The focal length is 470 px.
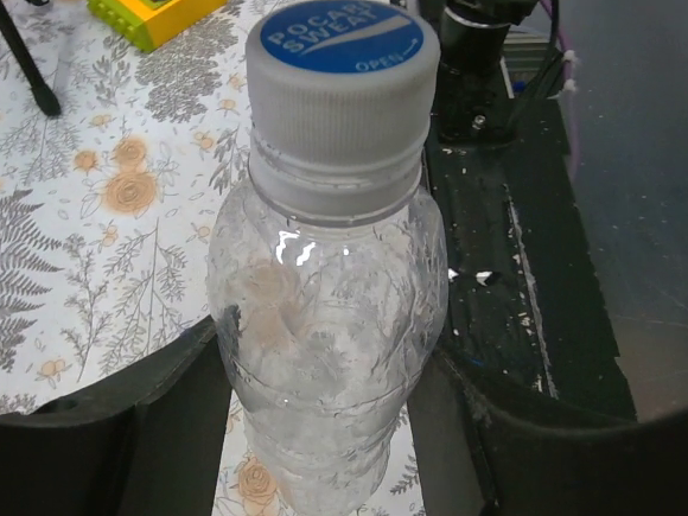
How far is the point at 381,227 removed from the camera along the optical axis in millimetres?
88

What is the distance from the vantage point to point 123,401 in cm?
7.6

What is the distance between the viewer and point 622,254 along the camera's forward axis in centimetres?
37.8

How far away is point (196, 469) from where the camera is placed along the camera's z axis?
10.1cm

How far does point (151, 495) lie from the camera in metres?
0.07

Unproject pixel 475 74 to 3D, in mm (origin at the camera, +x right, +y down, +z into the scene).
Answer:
(121, -170, 437)

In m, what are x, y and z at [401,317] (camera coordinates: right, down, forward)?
(0.012, 0.012, 0.098)

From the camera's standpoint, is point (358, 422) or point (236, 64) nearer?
point (358, 422)

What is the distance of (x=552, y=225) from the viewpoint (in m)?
0.39

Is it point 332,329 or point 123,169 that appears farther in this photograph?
point 123,169

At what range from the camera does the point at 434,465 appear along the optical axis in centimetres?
10.2

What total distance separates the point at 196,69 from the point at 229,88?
43 millimetres

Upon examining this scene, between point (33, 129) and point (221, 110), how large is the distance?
6.74 inches

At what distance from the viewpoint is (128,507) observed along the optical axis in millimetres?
67

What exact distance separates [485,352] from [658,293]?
0.15 metres

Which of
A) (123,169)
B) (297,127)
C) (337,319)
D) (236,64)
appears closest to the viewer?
(297,127)

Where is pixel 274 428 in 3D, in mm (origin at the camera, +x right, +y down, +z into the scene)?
(-18, 44, 119)

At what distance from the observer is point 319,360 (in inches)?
3.86

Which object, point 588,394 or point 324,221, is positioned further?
point 588,394

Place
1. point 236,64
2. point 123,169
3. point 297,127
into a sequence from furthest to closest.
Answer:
point 236,64 > point 123,169 > point 297,127

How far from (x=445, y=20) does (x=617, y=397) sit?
0.33 m

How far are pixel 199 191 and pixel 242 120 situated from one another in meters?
0.08

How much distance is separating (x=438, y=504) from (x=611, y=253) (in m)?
0.34
